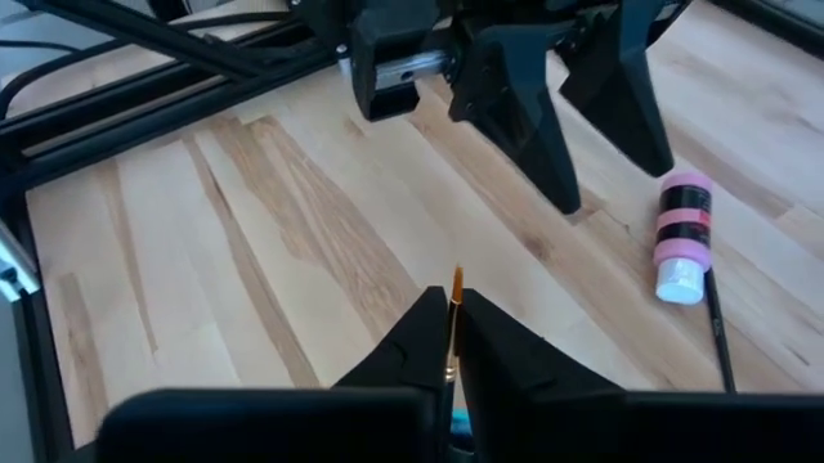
I need to line up with the small pink-labelled paint bottle. How far sideways? right: 171 mm
The small pink-labelled paint bottle — how far ahead of the fingertips along the approach axis? 160 mm
